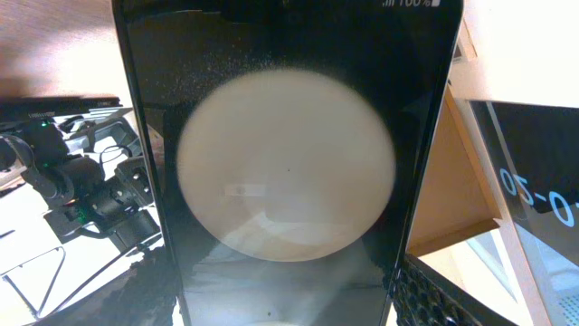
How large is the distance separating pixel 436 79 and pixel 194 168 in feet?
0.20

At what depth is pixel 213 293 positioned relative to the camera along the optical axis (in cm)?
9.4

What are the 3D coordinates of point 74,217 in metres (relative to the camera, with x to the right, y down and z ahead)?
(-0.331, 0.083, 0.446)

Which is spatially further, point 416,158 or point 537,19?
point 537,19

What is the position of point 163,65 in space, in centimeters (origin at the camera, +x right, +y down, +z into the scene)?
(-2.9, -2.2, 6.6)

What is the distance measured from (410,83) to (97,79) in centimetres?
55.7

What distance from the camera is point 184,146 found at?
7.3 centimetres

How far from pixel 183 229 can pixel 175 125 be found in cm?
3.0

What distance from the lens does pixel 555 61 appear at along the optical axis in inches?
17.76

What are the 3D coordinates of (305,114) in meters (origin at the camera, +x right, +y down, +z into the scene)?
(0.004, -0.012, 0.070)

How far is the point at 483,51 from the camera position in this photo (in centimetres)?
62.1

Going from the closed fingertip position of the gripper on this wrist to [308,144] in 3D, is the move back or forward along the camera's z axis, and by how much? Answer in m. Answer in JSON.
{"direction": "back", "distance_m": 0.023}

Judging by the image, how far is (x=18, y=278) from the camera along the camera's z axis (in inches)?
19.74

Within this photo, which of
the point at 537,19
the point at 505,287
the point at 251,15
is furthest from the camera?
the point at 505,287

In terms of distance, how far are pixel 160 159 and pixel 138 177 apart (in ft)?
1.17

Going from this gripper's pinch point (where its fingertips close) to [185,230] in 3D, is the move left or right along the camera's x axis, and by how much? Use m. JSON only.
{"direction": "left", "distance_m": 0.028}

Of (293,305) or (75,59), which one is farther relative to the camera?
(75,59)

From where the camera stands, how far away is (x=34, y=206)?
458mm

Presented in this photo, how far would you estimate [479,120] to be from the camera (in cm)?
86.2

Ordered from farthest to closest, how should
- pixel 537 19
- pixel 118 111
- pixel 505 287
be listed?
pixel 505 287
pixel 118 111
pixel 537 19

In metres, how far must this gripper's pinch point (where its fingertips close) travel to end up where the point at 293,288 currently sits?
0.007

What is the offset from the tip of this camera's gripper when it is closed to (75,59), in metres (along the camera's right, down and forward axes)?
(-0.287, -0.174, 0.295)

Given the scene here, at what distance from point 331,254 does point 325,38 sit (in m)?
0.06

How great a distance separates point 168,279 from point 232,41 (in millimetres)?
69

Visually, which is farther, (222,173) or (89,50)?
(89,50)

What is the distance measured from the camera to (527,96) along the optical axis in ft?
1.82

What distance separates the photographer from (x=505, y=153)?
80.9 centimetres
